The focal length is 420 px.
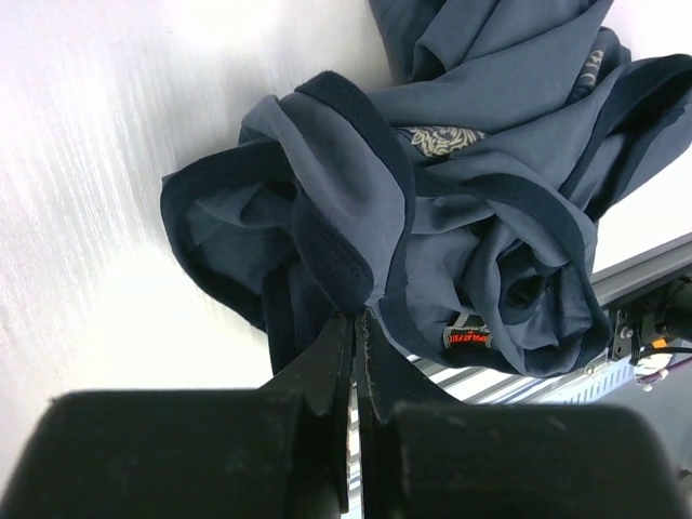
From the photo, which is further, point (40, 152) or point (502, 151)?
point (502, 151)

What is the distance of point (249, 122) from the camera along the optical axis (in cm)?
16.8

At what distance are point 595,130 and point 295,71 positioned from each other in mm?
171

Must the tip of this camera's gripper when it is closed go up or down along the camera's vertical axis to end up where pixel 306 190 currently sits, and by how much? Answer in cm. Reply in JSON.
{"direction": "up", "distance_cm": 4.2}

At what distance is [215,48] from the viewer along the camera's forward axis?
0.195 meters

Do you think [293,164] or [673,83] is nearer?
[293,164]

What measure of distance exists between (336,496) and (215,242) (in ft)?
0.556

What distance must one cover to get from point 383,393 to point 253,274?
16.7cm

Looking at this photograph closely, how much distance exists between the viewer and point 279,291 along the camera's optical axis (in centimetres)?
22.2

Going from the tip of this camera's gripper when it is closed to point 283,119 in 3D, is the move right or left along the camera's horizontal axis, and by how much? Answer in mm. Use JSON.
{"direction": "left", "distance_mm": 26}

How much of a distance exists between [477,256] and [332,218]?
5.45 inches

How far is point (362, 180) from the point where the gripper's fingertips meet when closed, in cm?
4.7

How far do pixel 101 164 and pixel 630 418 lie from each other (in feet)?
0.701

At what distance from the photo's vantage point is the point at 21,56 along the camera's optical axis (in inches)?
6.52

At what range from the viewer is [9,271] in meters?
0.185

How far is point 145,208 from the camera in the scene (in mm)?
202

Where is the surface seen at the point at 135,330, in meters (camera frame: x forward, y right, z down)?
(0.218, -0.112, 0.036)

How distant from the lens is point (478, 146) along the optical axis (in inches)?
8.41

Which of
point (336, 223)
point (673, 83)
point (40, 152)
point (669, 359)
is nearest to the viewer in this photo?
point (336, 223)

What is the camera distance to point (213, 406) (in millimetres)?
33

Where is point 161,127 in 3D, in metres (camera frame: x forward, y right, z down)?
(0.195, -0.088, -0.062)

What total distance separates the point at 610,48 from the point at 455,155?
0.146m

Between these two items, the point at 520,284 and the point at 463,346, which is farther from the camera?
the point at 463,346

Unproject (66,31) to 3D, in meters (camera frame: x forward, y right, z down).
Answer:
(0.169, -0.116, -0.093)

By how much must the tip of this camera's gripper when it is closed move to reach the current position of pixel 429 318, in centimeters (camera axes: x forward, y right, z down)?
(12.8, 5.0, 1.9)

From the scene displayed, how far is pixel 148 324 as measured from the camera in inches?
8.67

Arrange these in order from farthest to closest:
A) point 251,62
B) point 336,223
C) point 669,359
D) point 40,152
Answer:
point 669,359 > point 251,62 > point 40,152 > point 336,223
